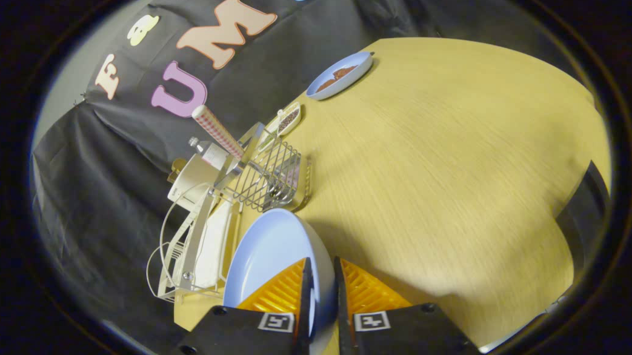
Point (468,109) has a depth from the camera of 6 inches.
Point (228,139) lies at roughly 7 inches from the camera.
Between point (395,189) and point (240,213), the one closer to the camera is point (395,189).
